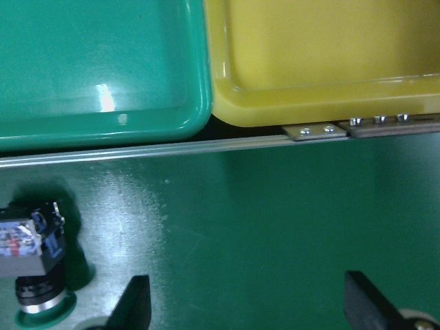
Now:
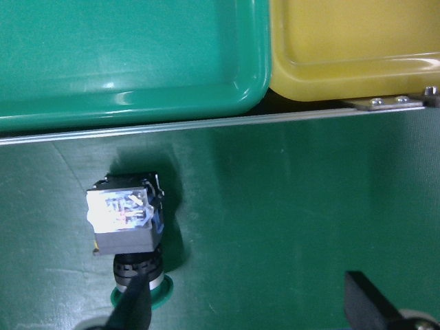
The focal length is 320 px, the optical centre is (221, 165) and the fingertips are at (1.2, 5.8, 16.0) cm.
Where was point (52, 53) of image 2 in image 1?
[12, 78]
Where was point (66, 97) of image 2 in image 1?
[26, 121]
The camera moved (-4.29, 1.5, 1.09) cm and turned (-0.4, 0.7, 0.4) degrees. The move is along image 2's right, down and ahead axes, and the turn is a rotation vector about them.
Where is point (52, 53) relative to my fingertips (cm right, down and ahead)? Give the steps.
Same point in image 1: (12, 78)
Lens distortion: small
Without the rotation = (12, 78) rotated by (0.4, -0.7, -0.4) degrees = (5, 76)
Shift in x = 5 − 52 = -47 px
Pixels from centre = 5 − 221 = -216 px
Depth = (focal length × move right − pixels from centre × move ahead) ÷ shift = (320 × (-4.29) − (-216) × 1.09) ÷ (-47) = (-1372.8 − (-235.44)) ÷ (-47) = -1137.36 ÷ (-47) = 24.2 cm
Right of the camera = (x − centre x) × depth ÷ focal length = (52 − 221) × 24.2 ÷ 320 = -12.8 cm
Down from the camera = (y − centre y) × depth ÷ focal length = (53 − 165) × 24.2 ÷ 320 = -8.5 cm
Offset = (right, down, depth) − fingertips = (-12.8, -8.5, 24.2) − (1.2, 5.8, 16.0) = (-14.0, -14.3, 8.2) cm
Between the fingers? no
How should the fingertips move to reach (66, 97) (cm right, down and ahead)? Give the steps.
Same point in image 1: (26, 121)
Lens distortion: small
Without the rotation = (26, 121) rotated by (0.4, -0.7, -0.4) degrees = (20, 120)
Shift in x = 20 − 66 = -46 px
Pixels from centre = 20 − 221 = -201 px
Depth = (focal length × move right − pixels from centre × move ahead) ÷ shift = (320 × (-4.29) − (-201) × 1.09) ÷ (-46) = (-1372.8 − (-219.09)) ÷ (-46) = -1153.71 ÷ (-46) = 25.1 cm
Right of the camera = (x − centre x) × depth ÷ focal length = (66 − 221) × 25.1 ÷ 320 = -12.2 cm
Down from the camera = (y − centre y) × depth ÷ focal length = (97 − 165) × 25.1 ÷ 320 = -5.3 cm
Offset = (right, down, depth) − fingertips = (-12.2, -5.3, 25.1) − (1.2, 5.8, 16.0) = (-13.4, -11.1, 9.1) cm
Between the fingers? no
